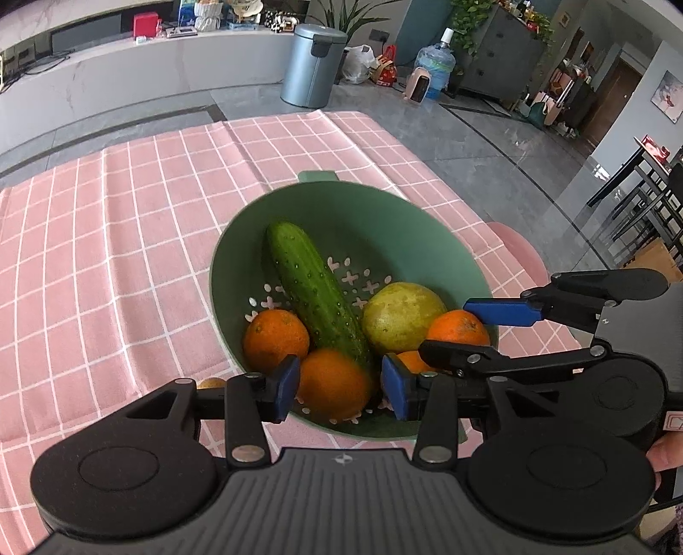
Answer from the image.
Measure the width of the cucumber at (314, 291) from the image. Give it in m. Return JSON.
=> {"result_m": 0.034}
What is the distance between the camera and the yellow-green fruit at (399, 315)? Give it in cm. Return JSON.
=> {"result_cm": 21.0}
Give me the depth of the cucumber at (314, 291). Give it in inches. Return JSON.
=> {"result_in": 8.3}
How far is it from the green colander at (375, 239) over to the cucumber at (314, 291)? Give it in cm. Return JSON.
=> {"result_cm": 9.2}
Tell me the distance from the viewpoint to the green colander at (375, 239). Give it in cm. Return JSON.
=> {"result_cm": 27.6}
